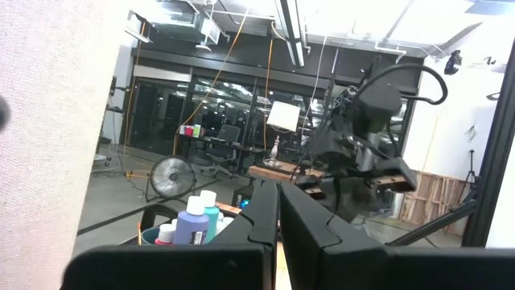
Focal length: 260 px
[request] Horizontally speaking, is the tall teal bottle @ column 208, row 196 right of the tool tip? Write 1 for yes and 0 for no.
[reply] 0
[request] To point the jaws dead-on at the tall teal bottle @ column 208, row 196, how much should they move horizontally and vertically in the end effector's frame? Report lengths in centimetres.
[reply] 10.1 centimetres to the left; 17.9 centimetres down
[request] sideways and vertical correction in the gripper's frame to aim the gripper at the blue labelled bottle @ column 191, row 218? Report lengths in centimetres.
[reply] 11.5 centimetres to the left; 18.5 centimetres down
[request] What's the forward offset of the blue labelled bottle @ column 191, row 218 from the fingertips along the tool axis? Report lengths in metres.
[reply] ~0.244 metres
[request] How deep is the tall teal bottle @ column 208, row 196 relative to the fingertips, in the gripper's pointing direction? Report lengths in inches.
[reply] ~11.9 inches
